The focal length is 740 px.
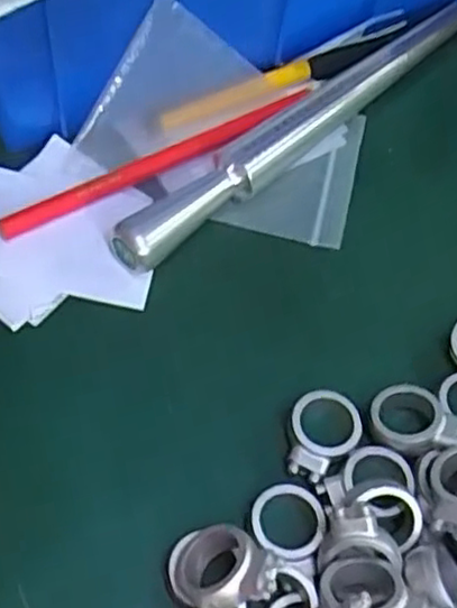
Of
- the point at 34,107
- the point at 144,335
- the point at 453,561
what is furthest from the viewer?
the point at 34,107

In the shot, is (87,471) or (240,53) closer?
(87,471)

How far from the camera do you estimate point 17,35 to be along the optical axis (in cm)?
27.5

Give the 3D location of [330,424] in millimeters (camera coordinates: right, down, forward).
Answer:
(37, 44, 264)

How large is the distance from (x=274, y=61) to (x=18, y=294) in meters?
0.165

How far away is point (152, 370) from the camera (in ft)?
0.924

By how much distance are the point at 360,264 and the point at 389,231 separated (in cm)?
2.7

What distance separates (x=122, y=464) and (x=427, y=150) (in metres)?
0.212

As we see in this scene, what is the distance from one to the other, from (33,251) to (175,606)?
0.495 ft

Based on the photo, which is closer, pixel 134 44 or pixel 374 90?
pixel 134 44

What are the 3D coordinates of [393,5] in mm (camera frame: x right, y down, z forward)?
(79, -144, 371)

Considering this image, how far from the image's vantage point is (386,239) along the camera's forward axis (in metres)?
0.333

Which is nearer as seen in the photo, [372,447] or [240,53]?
[372,447]

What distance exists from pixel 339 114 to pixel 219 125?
55mm

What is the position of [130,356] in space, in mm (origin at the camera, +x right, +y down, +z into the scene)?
(-38, 20, 285)

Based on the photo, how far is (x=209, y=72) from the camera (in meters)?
0.336

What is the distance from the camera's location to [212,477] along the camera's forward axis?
25.8 cm

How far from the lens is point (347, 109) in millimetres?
347

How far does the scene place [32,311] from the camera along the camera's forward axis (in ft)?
0.940

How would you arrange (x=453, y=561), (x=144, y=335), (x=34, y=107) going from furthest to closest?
(x=34, y=107) > (x=144, y=335) > (x=453, y=561)

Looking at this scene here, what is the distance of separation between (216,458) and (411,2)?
251 mm

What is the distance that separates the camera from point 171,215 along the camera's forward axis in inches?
11.81

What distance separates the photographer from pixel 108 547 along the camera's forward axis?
0.793ft
